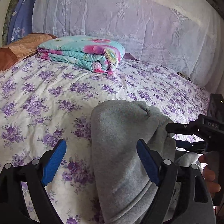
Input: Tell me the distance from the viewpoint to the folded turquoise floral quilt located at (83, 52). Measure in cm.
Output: Estimated at 41.2 centimetres.
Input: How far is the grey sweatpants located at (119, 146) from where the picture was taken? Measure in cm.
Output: 14.9 centimetres.
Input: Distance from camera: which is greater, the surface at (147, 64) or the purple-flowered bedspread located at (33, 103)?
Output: I think the surface at (147, 64).
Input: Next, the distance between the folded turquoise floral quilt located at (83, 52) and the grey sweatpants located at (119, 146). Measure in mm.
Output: That's roughly 438 millimetres.
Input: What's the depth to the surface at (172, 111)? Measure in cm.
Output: The camera is 44.2 centimetres from the surface at (172, 111).
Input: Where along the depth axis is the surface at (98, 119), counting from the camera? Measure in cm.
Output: The surface at (98, 119) sits about 18.3 centimetres away.
